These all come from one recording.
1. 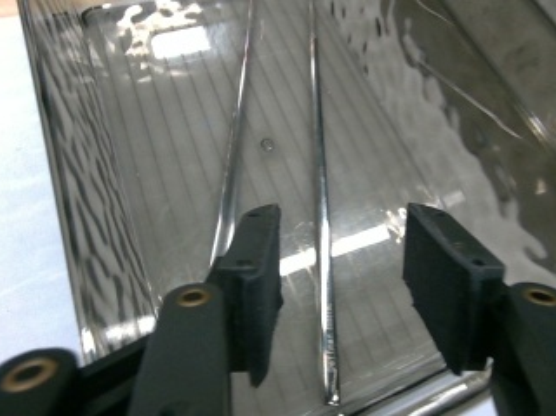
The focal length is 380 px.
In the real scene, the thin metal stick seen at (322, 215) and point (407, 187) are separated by 4.9 centimetres, point to point.
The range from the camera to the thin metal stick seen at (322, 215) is 18.7 centimetres.
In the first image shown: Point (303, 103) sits 21.5 centimetres from the camera.
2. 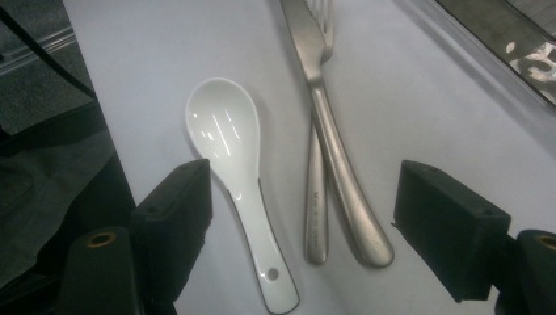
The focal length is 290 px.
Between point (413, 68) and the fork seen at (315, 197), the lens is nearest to the fork seen at (315, 197).
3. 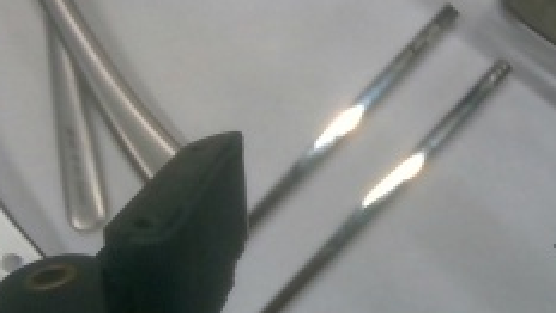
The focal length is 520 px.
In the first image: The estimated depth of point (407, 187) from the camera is 19.5 centimetres.
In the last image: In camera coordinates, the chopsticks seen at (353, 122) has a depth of 19.9 centimetres.
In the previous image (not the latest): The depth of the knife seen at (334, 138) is 17.2 centimetres.
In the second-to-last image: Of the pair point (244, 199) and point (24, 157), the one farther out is point (24, 157).
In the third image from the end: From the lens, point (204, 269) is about 17.5 centimetres away.
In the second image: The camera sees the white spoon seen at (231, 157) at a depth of 16.7 centimetres.
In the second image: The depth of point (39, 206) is 22.6 centimetres.
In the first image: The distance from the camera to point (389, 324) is 16.6 centimetres.
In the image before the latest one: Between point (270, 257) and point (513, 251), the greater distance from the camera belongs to point (270, 257).
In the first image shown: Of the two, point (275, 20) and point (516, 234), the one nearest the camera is point (516, 234).
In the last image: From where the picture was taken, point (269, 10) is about 21.7 centimetres away.
